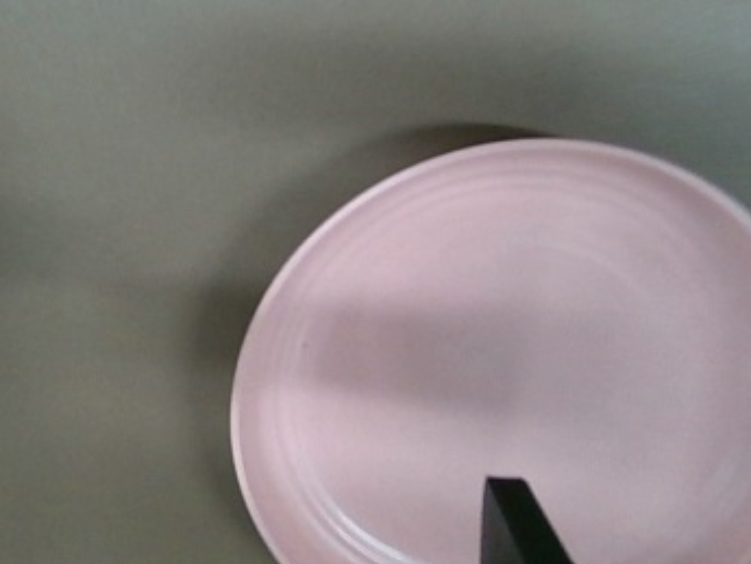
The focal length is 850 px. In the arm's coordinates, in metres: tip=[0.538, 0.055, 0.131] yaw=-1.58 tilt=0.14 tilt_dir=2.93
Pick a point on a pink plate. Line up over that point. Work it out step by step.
Pink plate: pixel (564, 314)
Spot straight below the gripper: (267, 304)
Offset right in the image ≈ 0.104 m
Offset up in the image ≈ -0.010 m
Image right, in the arm's axes = (cos(yaw), sin(yaw)) = (cos(-1.58), sin(-1.58)) = (-0.009, -1.000)
Image up, in the arm's axes = (-sin(yaw), cos(yaw)) = (1.000, -0.009)
Move = offset right * image right + offset up * image up = 0.104 * (-0.009, -1.000) + (-0.010) * (1.000, -0.009) = (-0.011, -0.104) m
Goal = tip + move = (0.538, 0.055) + (-0.011, -0.104) = (0.527, -0.049) m
Distance to move = sqrt((-0.011)^2 + (-0.104)^2) = 0.105 m
Lined up already (within 0.02 m)? 0.105 >= 0.02, so no
